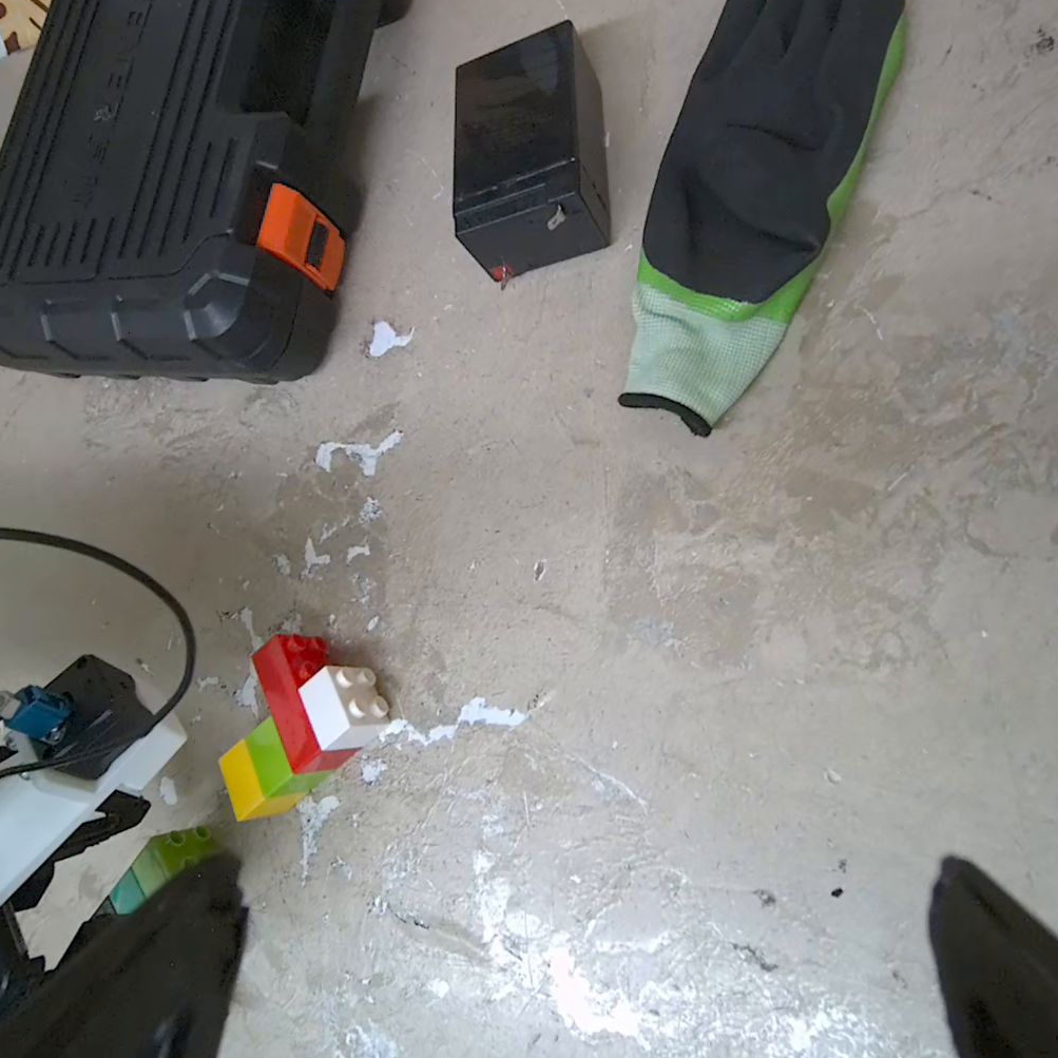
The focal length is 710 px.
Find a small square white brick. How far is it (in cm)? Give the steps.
Pixel: (339, 695)
Edge pixels: (329, 667), (362, 747)
Size in the image = sqrt((362 - 329)**2 + (747 - 667)**2) = 87 px
Real size ~ 4.0 cm
Distance = focal length * real size / size in the image = 710 * 4.0 / 87 = 32.6 cm
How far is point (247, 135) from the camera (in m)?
0.387
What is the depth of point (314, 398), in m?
0.434
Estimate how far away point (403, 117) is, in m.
0.458
